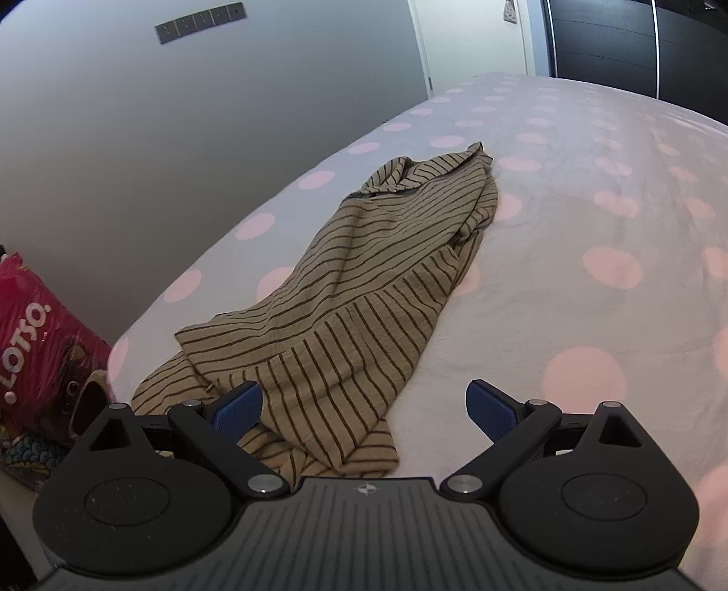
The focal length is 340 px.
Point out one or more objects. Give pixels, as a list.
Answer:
- pink LOTSO bag (32, 328)

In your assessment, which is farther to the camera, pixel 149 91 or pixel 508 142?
pixel 149 91

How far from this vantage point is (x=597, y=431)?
2.68 inches

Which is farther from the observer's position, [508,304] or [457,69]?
[457,69]

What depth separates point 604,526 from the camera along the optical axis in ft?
0.122

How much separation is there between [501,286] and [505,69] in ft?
8.008

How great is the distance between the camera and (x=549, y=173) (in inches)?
16.35

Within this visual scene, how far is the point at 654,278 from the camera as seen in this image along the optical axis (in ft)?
0.786

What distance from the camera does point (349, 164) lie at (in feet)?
1.910

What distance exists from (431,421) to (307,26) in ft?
5.836

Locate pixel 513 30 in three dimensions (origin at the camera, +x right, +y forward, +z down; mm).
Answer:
(984, 1615, -1851)

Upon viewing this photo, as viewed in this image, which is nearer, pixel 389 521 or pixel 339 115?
pixel 389 521

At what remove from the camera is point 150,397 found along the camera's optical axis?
23.2 centimetres

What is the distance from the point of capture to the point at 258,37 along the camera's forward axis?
1068 millimetres

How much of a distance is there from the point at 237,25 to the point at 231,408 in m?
1.532

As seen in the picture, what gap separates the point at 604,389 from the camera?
0.187 metres

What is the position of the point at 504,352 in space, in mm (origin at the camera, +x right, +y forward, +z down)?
(98, 230, 40)

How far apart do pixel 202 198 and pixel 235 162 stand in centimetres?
20.9
